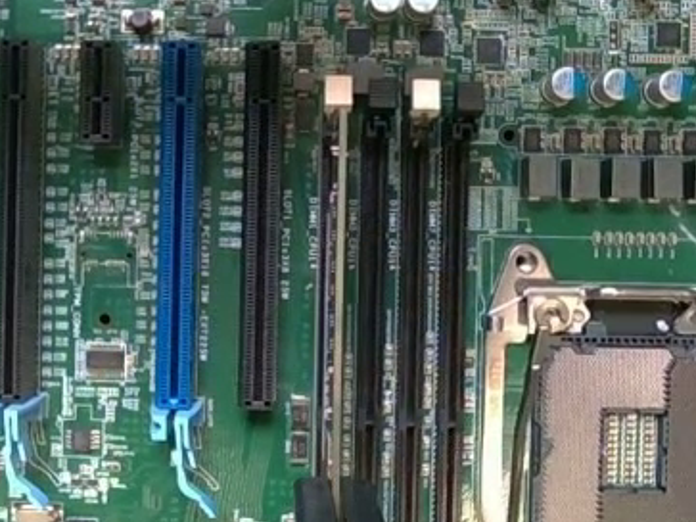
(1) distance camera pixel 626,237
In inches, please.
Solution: 7.8
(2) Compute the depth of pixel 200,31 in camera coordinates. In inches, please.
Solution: 7.4
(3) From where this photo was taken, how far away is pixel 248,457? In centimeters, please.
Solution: 19.5
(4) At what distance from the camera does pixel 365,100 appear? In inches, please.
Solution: 7.4
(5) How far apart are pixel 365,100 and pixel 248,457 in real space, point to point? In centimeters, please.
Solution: 9.6
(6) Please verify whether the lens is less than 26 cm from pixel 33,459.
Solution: yes
